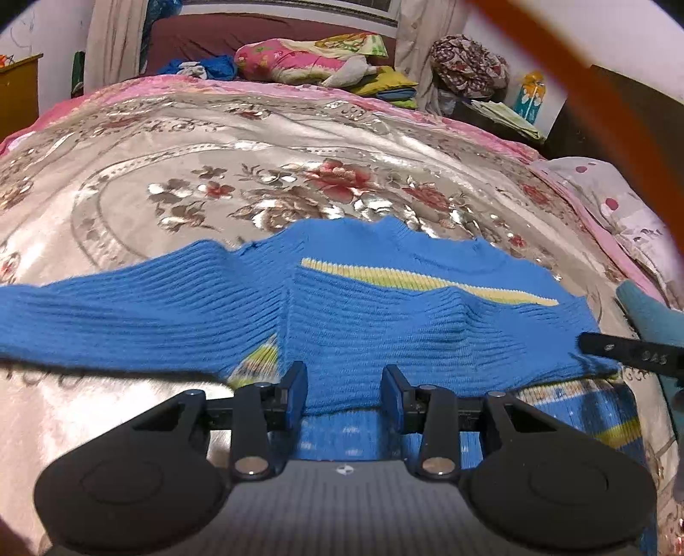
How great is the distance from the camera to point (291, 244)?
0.249 m

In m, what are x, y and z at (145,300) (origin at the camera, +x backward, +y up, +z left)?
(-0.164, -0.002, 0.118)

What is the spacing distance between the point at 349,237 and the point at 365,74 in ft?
4.901

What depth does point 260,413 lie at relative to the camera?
0.277 feet

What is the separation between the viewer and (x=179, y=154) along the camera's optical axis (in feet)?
1.126

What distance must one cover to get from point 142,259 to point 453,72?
1.911 metres

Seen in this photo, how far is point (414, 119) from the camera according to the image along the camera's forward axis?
0.845 metres

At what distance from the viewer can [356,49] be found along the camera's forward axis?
53.08 inches

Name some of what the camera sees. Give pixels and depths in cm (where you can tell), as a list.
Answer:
- blue sweater (342, 308): 19.2 cm
- teal cloth (650, 312)
- shiny flowered bedspread (256, 162): 37.5 cm

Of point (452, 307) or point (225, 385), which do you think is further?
point (452, 307)

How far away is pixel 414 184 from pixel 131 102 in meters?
0.723

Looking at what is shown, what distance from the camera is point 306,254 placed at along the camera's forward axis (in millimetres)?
244

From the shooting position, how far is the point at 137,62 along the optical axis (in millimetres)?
1262

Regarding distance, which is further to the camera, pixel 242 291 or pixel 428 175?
pixel 428 175

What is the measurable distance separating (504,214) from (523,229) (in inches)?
1.62

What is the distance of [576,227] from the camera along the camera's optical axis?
62.0 centimetres

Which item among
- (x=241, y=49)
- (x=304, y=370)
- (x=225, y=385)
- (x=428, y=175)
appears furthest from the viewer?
(x=241, y=49)

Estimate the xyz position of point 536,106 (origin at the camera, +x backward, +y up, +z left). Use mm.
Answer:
(-1324, 1086, -1094)
